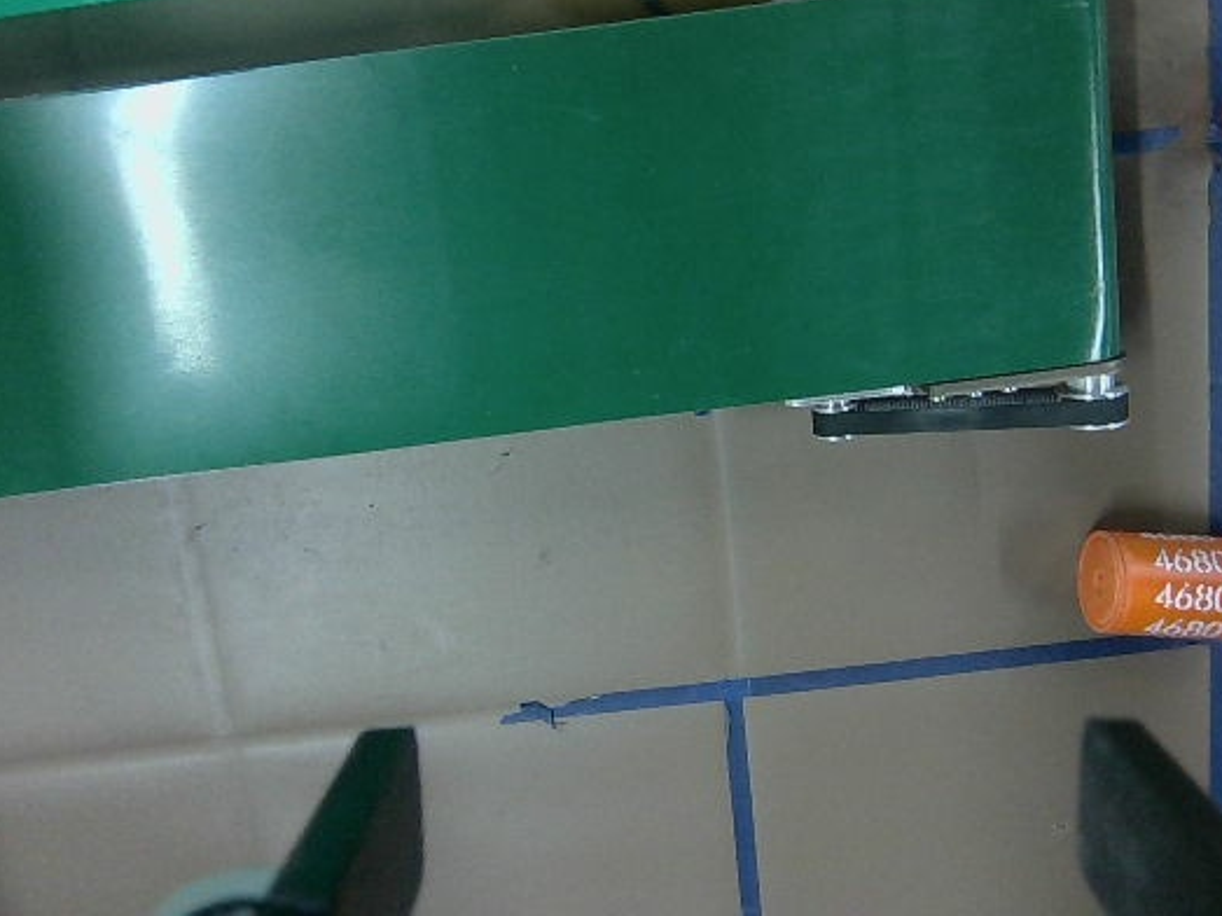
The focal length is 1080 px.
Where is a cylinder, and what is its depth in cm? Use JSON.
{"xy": [1176, 587], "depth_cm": 48.0}
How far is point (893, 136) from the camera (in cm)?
40.8
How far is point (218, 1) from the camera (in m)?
0.46
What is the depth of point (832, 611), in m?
0.52
